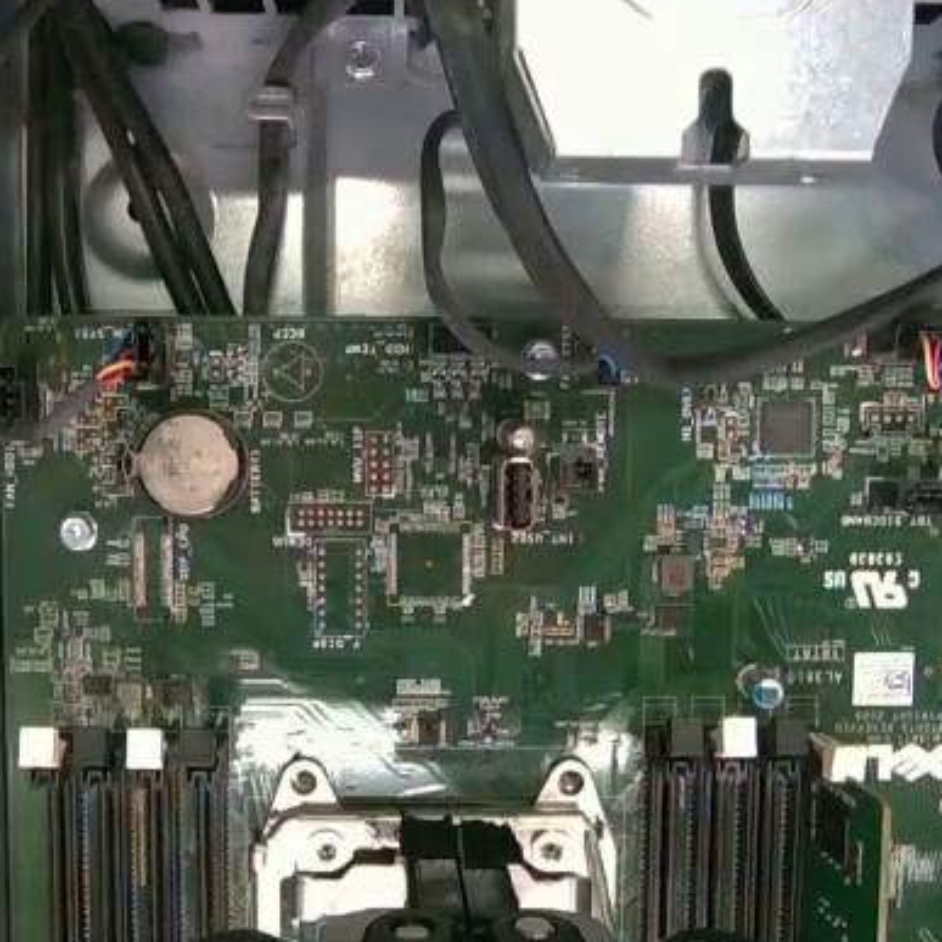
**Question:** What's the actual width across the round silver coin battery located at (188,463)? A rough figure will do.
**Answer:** The real-world width of the round silver coin battery located at (188,463) is close to 2 cm.

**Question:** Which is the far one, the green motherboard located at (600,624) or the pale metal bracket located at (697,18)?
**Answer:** Of the green motherboard located at (600,624) and the pale metal bracket located at (697,18), the camera is farther from the green motherboard.

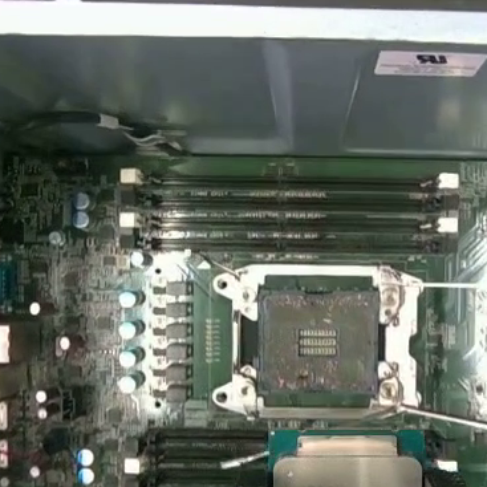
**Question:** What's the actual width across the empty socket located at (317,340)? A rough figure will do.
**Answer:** The real-world width of the empty socket located at (317,340) is close to 6 cm.

